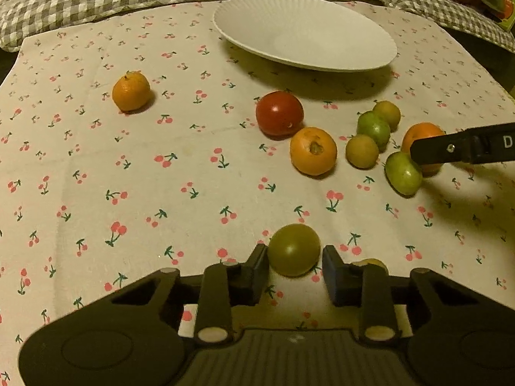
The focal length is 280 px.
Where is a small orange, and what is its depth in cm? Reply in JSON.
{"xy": [313, 151], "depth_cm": 19.1}
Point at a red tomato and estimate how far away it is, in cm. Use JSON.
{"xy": [279, 113], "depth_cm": 20.7}
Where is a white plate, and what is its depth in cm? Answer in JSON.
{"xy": [287, 29], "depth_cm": 32.8}
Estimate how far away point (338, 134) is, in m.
0.241
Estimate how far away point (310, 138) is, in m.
0.195
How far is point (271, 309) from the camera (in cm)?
14.8
